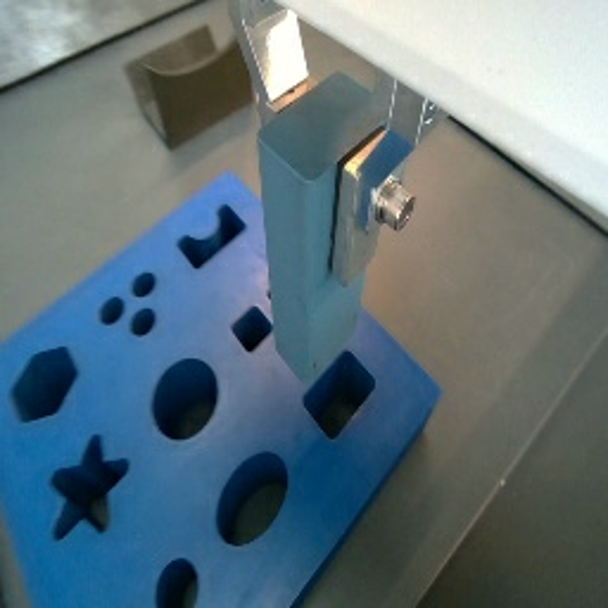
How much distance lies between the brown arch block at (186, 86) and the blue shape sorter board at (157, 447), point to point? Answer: 30.6cm
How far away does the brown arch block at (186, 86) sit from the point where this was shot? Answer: 40.4cm
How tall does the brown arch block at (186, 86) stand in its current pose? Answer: 6.8cm
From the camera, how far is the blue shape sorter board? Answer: 22.3cm
